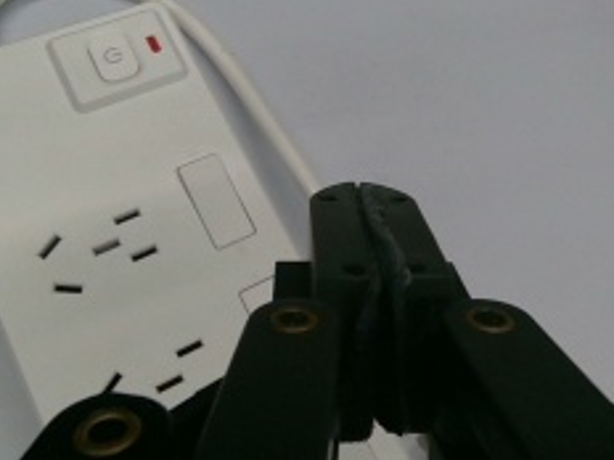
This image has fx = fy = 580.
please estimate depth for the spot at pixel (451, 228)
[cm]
21.6cm
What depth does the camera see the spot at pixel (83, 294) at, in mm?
166mm
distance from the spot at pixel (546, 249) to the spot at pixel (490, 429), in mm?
174mm
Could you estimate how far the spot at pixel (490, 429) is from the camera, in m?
0.063m
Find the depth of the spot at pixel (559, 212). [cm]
22.7cm
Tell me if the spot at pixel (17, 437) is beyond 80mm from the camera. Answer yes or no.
Yes
